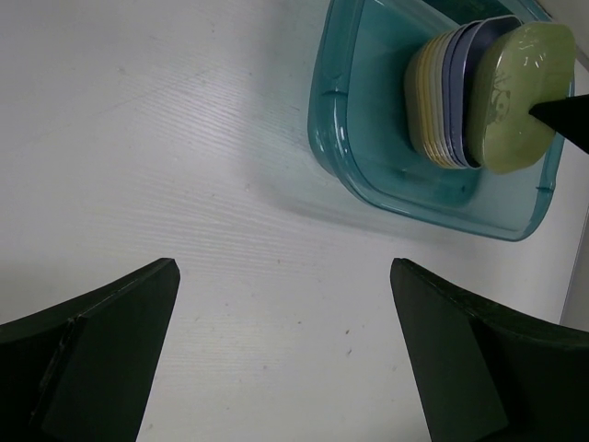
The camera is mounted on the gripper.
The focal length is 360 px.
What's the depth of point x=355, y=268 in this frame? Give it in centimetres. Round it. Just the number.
41
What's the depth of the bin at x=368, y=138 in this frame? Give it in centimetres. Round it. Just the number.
39
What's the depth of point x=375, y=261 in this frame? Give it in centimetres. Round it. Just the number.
42
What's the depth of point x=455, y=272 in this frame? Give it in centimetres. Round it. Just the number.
51
